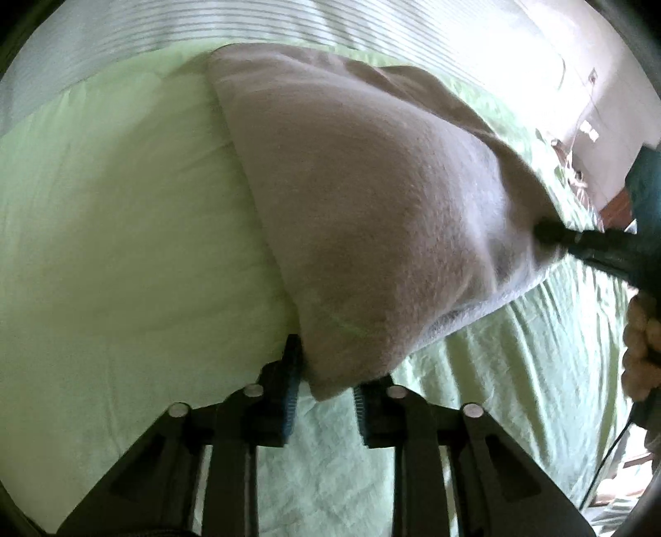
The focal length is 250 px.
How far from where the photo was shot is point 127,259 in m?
0.129

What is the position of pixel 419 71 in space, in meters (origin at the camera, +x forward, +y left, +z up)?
(0.211, -0.107, 0.238)

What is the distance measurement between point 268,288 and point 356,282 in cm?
6.7

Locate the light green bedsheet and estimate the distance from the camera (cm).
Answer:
(115, 247), 12.9 cm

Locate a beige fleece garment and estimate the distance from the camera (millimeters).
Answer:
(372, 198), 102 millimeters

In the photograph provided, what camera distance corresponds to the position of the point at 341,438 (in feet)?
0.398

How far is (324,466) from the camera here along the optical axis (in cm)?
11.2

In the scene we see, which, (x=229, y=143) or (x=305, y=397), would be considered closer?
(x=305, y=397)

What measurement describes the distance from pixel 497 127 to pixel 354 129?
1.406 feet

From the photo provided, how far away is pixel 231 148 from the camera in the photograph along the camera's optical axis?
179 millimetres

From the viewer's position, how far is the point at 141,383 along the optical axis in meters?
0.107

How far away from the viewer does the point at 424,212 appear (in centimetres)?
9.8

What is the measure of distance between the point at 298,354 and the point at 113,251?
145 mm

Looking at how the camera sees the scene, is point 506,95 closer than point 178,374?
No

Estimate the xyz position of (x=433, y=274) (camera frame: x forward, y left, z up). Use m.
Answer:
(0.094, -0.042, 0.000)

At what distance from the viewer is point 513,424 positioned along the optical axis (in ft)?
0.455

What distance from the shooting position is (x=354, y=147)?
0.351ft

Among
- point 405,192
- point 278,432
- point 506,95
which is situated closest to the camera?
point 278,432

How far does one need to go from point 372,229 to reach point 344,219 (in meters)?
0.013
